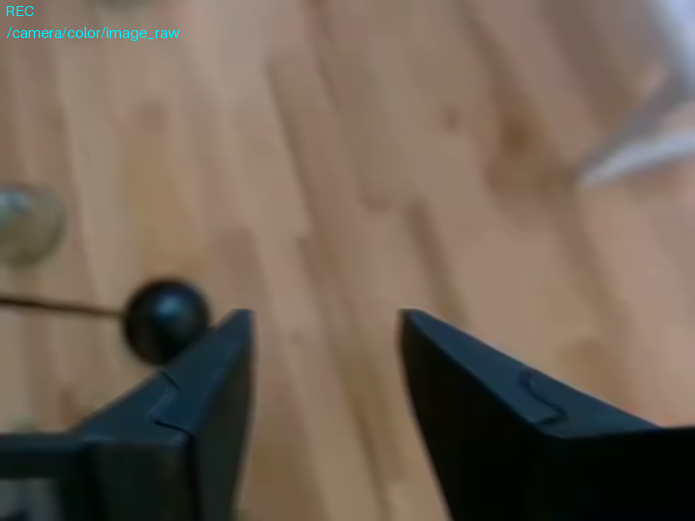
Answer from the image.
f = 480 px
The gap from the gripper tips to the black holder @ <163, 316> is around 0.261 m.
